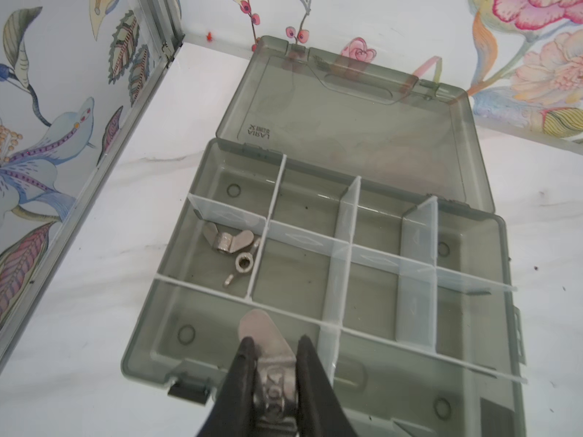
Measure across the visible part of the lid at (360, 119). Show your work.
Real size ~ 30.4 cm
Opposite edges: (238, 86), (480, 152)
Size in pixels = sqrt((480 - 238)**2 + (152 - 86)**2) = 251 px
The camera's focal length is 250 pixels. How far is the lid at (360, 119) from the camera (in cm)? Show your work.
Depth = focal length * real size / size in pixels = 250 * 30.4 / 251 = 30.3 cm
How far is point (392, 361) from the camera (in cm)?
23.1
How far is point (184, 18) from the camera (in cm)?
36.1
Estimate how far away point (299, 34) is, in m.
0.34
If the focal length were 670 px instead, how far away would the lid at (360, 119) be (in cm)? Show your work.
Depth = focal length * real size / size in pixels = 670 * 30.4 / 251 = 81.1 cm
